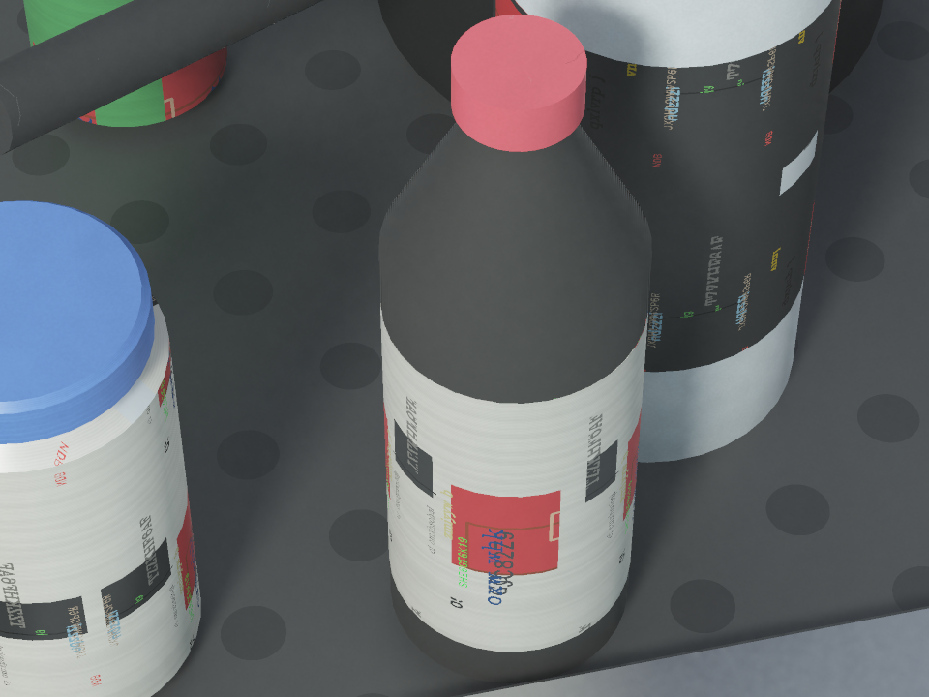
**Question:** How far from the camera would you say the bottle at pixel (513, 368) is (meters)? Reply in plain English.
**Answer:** The bottle at pixel (513, 368) sits 0.676 m from the camera.

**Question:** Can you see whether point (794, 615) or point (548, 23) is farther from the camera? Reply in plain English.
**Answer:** Out of point (794, 615) and point (548, 23), the one further from the camera is point (794, 615).

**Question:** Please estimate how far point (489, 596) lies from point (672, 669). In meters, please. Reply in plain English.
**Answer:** Between point (489, 596) and point (672, 669), the distance is 0.055 m.

